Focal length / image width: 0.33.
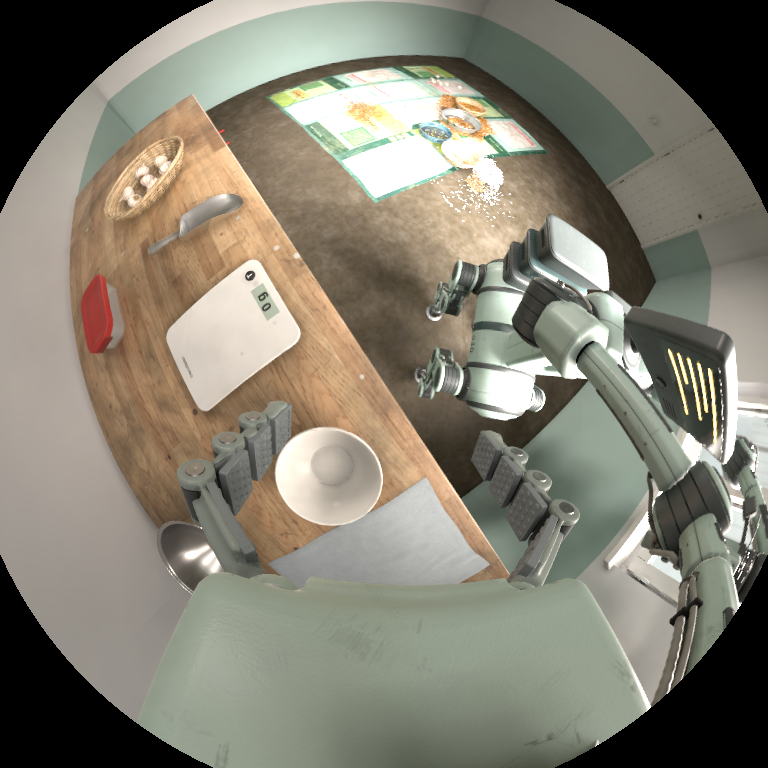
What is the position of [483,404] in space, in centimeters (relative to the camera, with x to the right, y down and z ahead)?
(30.8, 6.3, 74.0)

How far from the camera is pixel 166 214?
0.32 meters

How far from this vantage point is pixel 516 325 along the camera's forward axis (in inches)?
13.74

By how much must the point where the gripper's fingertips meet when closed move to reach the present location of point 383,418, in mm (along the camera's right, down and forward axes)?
(-2, 23, 247)

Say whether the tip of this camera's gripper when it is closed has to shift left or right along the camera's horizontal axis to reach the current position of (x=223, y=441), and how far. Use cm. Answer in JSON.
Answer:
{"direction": "left", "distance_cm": 6.7}

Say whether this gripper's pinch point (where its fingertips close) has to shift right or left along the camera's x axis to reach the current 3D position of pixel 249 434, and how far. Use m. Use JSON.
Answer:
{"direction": "left", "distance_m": 0.060}

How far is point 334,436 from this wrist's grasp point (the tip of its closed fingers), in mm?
231

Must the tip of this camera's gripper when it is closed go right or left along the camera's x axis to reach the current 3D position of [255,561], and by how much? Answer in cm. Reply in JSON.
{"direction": "left", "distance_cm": 3.6}

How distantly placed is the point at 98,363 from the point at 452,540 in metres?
0.88

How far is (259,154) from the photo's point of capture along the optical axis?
1131 millimetres

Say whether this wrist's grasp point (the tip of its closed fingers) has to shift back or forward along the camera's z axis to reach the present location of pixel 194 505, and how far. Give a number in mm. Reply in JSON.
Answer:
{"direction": "back", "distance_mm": 86}

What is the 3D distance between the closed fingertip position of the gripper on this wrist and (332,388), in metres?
0.25

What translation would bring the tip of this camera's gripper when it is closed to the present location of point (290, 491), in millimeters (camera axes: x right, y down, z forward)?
(-139, 128, 187)

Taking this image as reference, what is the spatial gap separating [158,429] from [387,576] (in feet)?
1.76

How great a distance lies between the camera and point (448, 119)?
4.081ft

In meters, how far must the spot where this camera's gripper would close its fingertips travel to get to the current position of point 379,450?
0.26

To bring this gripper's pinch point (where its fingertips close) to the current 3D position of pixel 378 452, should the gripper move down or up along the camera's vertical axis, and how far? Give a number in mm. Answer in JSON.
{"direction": "down", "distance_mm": 79}

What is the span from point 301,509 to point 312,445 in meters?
0.10

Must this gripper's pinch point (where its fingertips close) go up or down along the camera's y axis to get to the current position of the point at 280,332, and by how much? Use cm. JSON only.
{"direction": "up", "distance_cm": 10.7}

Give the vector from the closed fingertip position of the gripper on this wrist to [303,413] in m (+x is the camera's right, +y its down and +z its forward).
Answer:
(-0.126, 0.015, 0.232)
